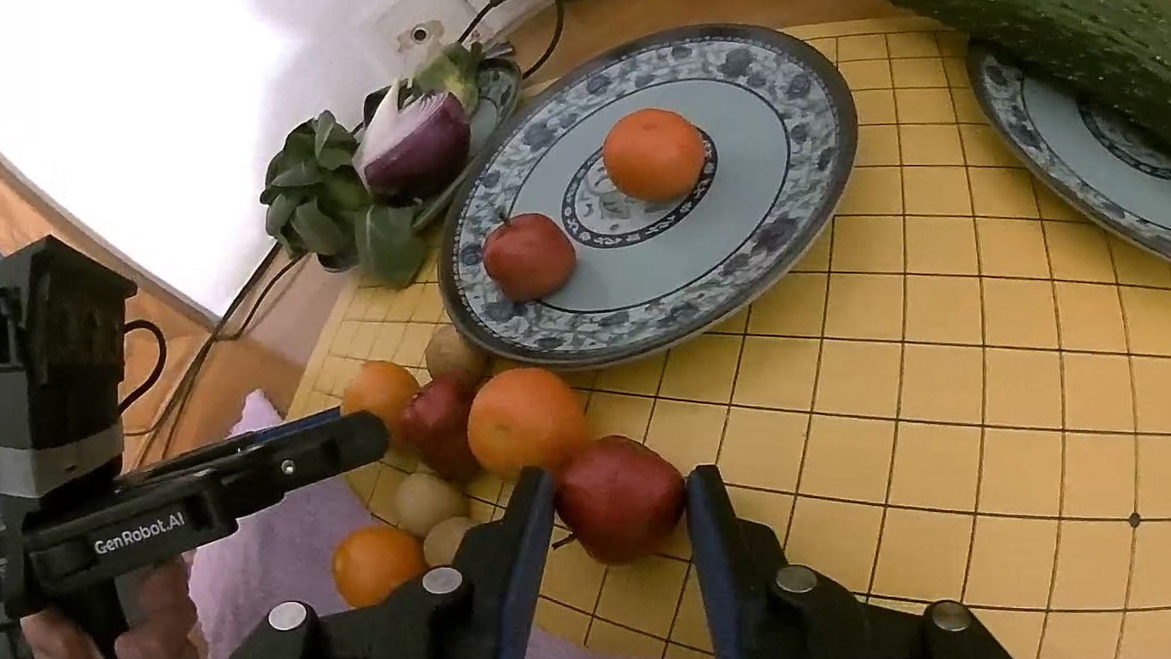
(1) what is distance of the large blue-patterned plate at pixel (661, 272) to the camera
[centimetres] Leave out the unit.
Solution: 17.1
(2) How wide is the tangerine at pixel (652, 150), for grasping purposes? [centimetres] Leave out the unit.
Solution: 3.5
